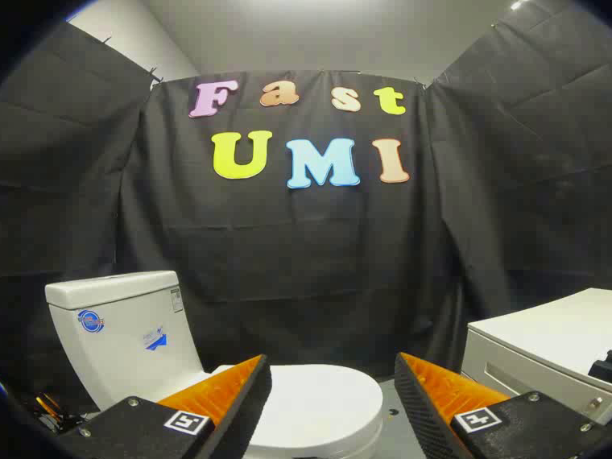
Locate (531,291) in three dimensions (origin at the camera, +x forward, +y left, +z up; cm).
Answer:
(66.0, -79.7, -23.9)

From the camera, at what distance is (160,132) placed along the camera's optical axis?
47.40 inches

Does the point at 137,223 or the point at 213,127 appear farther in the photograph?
the point at 213,127

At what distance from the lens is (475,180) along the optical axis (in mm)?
1005

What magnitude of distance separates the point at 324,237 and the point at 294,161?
46.1 centimetres

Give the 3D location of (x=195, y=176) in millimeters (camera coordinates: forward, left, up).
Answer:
(1195, 546, 300)

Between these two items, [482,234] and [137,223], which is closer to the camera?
[482,234]

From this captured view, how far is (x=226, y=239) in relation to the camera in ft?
3.776

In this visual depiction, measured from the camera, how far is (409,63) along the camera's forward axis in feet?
5.669

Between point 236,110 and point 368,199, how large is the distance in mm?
926

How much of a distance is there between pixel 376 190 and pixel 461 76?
1013 mm

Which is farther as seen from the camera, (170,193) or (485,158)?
(170,193)

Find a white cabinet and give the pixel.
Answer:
(564, 342)

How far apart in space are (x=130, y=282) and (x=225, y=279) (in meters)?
0.687

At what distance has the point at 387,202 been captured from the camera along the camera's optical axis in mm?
1282

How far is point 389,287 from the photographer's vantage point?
1.194 meters

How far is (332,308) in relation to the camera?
114.3 centimetres

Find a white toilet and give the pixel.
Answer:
[314,404]

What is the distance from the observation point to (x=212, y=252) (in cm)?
113.0
